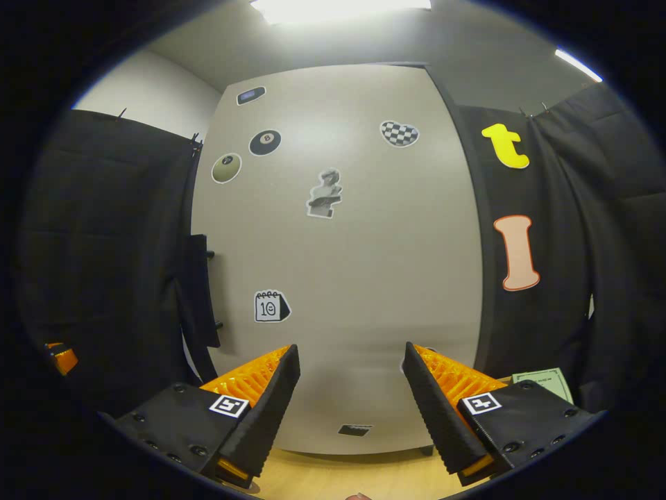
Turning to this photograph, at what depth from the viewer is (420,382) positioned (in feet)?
0.317

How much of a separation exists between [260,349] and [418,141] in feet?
1.117

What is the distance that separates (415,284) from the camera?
21.7 centimetres

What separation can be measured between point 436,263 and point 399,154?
147 millimetres

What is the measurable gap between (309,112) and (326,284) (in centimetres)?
25.1

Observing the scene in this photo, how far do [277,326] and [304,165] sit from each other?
0.208 m

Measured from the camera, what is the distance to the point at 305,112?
24.3cm

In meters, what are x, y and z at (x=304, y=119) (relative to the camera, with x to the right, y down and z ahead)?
(-0.041, -0.195, 0.242)

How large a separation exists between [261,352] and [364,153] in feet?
0.950

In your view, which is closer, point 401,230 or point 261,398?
point 261,398

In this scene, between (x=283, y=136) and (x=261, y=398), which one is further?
(x=283, y=136)

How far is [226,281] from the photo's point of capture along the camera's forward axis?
234mm

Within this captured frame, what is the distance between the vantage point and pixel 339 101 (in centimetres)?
23.9

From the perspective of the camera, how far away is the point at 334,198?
0.230m

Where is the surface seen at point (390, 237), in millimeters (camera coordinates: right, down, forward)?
(60, -14, 222)

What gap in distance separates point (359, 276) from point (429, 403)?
15.8cm

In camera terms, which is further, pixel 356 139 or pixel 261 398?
pixel 356 139

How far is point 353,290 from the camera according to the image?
0.730ft

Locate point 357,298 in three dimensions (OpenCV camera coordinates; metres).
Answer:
(0.025, 0.057, 0.222)

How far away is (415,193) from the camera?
0.221 metres

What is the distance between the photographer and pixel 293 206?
23.4cm
